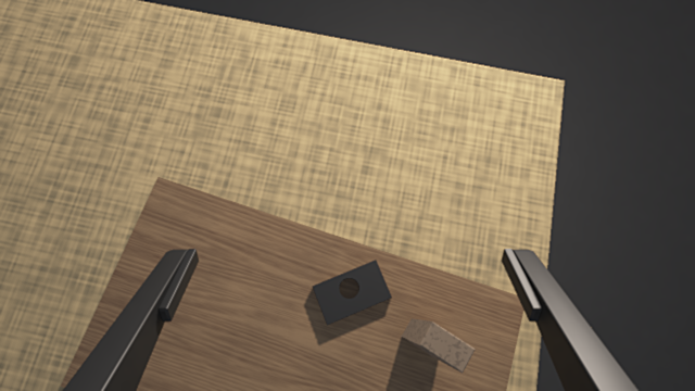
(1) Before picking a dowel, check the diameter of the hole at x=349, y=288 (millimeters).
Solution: 20mm.
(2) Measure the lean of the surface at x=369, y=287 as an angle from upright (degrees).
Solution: 90°.
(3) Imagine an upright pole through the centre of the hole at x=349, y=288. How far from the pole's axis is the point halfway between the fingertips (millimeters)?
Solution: 6mm.
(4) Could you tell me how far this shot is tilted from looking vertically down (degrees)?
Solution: 15°.
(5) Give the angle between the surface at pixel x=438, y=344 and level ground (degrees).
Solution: 0°.
